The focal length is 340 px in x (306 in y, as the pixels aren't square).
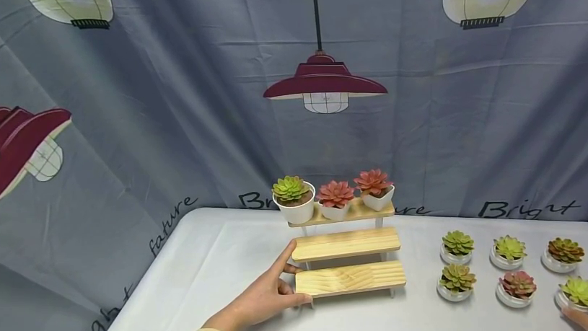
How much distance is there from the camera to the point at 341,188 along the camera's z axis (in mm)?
582

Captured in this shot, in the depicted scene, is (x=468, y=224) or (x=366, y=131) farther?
(x=468, y=224)

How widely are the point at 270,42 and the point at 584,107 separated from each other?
53.3 centimetres

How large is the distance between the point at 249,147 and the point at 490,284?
55.4cm

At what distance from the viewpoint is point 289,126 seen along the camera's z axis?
63.2cm

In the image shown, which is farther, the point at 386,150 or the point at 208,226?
the point at 208,226

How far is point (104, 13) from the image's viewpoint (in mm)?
557

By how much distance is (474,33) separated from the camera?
478 mm

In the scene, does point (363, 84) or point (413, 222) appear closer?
point (363, 84)

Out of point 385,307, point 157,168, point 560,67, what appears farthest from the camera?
point 157,168

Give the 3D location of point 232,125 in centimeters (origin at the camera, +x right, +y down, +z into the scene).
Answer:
(-11.2, -8.2, 66.9)

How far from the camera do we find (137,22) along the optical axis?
0.553 metres

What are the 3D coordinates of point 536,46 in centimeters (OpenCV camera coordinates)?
(36.5, -20.1, 47.4)

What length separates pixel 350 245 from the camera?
1.986 feet

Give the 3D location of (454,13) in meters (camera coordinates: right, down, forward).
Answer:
(0.225, -0.238, 0.462)

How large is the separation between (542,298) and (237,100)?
0.680 m

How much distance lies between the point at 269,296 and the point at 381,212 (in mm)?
250

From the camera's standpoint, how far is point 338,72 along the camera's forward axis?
549 mm

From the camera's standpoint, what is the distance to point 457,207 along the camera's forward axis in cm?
72.5

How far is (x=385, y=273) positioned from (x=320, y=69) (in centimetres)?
41.0

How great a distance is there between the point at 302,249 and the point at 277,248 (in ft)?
0.470

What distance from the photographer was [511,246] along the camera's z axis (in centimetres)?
59.1

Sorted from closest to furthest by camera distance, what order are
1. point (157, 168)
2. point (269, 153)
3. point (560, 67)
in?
point (560, 67) < point (269, 153) < point (157, 168)
